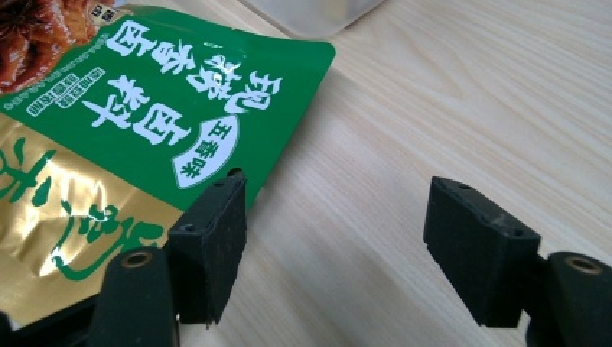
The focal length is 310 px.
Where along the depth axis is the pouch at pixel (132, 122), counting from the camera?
About 0.15 m from the camera.
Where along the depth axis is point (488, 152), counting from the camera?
About 0.15 m from the camera.
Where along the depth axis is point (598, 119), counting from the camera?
About 0.17 m from the camera.
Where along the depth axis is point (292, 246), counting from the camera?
About 0.13 m from the camera.
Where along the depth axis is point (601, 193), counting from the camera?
About 0.14 m from the camera.
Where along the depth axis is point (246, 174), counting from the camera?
About 0.13 m from the camera.
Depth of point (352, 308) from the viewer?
0.12 m, roughly.
